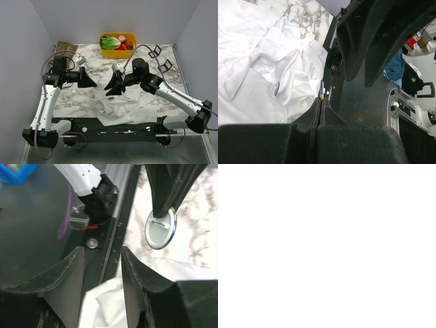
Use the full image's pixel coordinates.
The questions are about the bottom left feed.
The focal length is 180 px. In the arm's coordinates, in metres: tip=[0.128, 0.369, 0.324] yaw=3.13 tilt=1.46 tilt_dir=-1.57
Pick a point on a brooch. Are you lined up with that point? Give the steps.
Brooch: pixel (161, 229)
Going straight down, the gripper lands at: (125, 312)
Gap right in the image ~ 0.052 m
Gap up in the image ~ 0.022 m
Image right, in the arm's axes = (cos(yaw), sin(yaw)) = (cos(3.13), sin(3.13)) = (-1.000, 0.012)
Image up, in the arm's axes = (-sin(yaw), cos(yaw)) = (-0.012, -1.000)
Move = gap right * image right + gap up * image up = 0.052 * (-1.000, 0.012) + 0.022 * (-0.012, -1.000) = (-0.052, -0.021) m
Target = tip + move = (0.128, 0.369) + (-0.052, -0.021) = (0.076, 0.348) m
Length of the move = sqrt((-0.052)**2 + (-0.021)**2) = 0.056 m
Lined up (within 0.02 m)? 0.056 >= 0.02, so no
